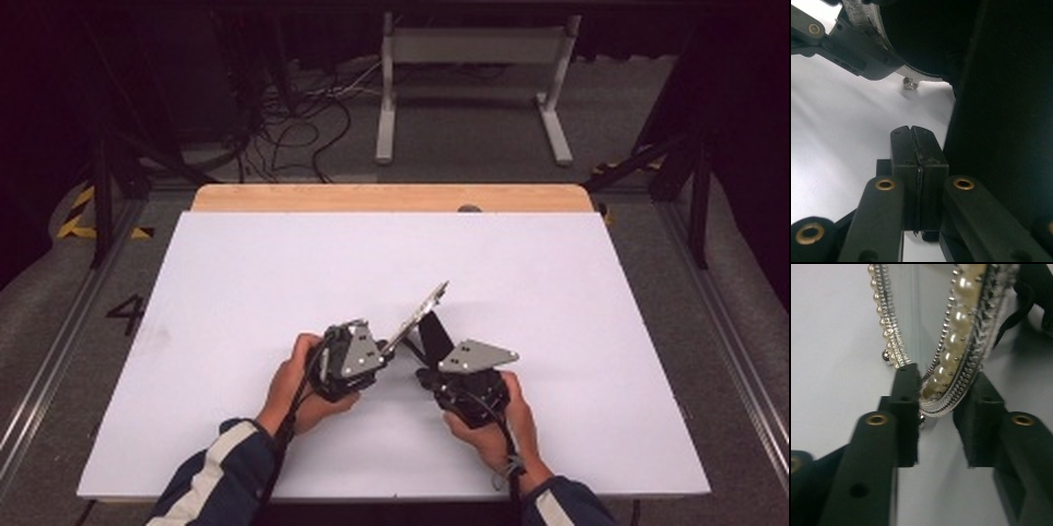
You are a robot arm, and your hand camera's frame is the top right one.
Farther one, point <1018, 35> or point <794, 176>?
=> point <794, 176>
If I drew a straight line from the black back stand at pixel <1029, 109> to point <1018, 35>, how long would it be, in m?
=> 0.037 metres
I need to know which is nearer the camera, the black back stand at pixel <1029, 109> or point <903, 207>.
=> point <903, 207>
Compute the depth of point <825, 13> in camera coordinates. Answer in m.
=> 0.234 metres
